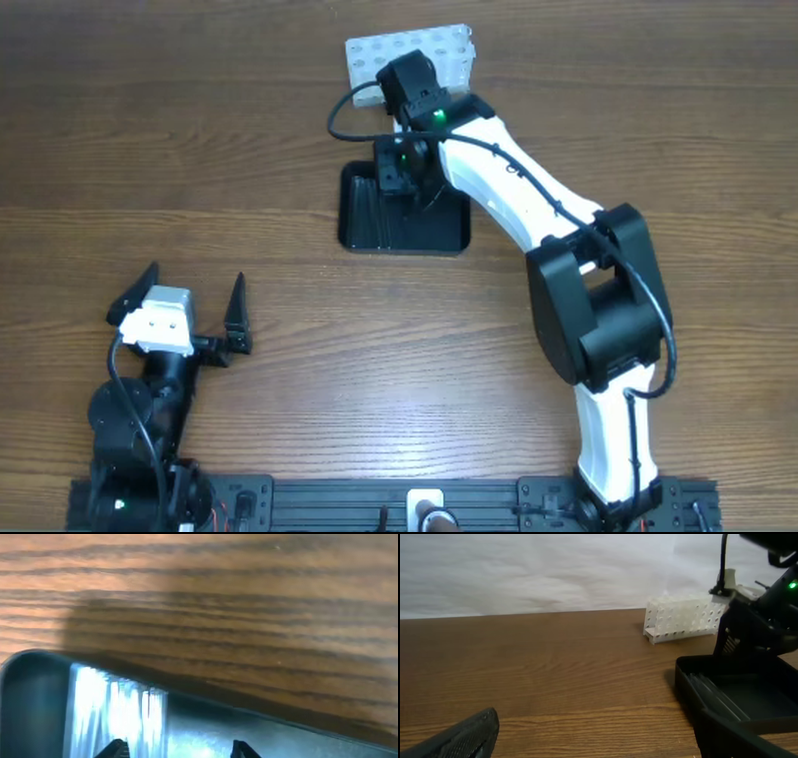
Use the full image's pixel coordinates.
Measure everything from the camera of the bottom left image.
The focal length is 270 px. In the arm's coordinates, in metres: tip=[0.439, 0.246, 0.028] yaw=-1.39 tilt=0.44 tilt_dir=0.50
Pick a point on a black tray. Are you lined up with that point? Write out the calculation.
Black tray: at (27, 737)
Going straight down, the gripper lands at: (199, 715)
Gap right in the picture ≈ -0.081 m
Gap up in the picture ≈ -0.008 m
Picture right, in the arm's axes = (cos(yaw), sin(yaw)) = (cos(-1.39), sin(-1.39)) = (0.180, -0.984)
Picture up, in the arm's axes = (-sin(yaw), cos(yaw)) = (0.984, 0.180)
Move = gap right * picture right + gap up * picture up = -0.081 * (0.180, -0.984) + (-0.008) * (0.984, 0.180) = (-0.022, 0.078) m
Goal = tip + move = (0.439, 0.246) + (-0.022, 0.078) = (0.417, 0.324) m
Distance to move = sqrt((-0.022)^2 + 0.078^2) = 0.081 m
Lined up (within 0.02 m)? 0.081 >= 0.02, so no
